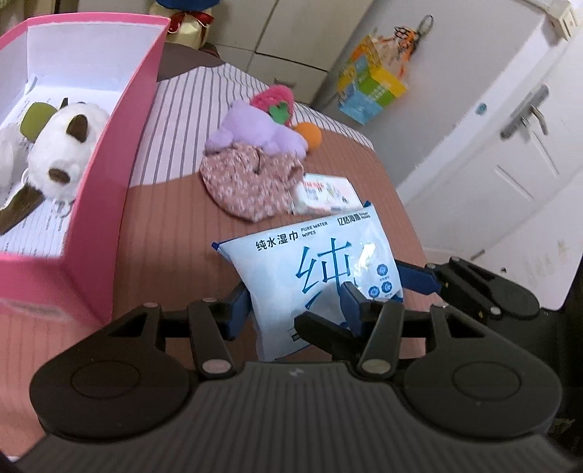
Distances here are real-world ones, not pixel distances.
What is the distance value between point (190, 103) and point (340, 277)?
284mm

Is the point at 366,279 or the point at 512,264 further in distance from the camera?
the point at 512,264

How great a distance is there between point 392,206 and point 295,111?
0.211m

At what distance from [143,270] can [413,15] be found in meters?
1.014

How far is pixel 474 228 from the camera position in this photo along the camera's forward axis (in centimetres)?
102.2

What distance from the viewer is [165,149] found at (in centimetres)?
25.3

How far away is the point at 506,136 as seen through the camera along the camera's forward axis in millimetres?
572

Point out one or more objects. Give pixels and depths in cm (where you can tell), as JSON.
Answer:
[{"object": "panda plush", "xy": [62, 146]}, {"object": "white wipes pack", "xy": [324, 189], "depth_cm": 29.3}, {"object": "pink box", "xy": [109, 175], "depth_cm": 12.7}, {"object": "purple plush", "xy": [255, 131], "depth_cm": 27.5}, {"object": "floral cloth", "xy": [251, 182], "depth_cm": 24.4}]

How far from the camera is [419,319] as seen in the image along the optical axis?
8.8cm

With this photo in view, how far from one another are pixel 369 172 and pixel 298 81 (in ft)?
2.830

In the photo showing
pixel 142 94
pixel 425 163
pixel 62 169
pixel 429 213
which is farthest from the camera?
pixel 429 213

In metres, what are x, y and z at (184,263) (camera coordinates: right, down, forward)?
(-0.086, 0.031, 0.201)

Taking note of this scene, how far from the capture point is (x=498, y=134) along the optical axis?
57.6 centimetres

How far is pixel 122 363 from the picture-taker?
5.3cm

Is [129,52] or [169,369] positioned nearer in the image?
[169,369]

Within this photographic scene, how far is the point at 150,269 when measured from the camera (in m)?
0.184

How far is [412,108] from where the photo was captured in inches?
26.77

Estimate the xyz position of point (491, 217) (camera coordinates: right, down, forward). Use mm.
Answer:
(862, -30, 959)
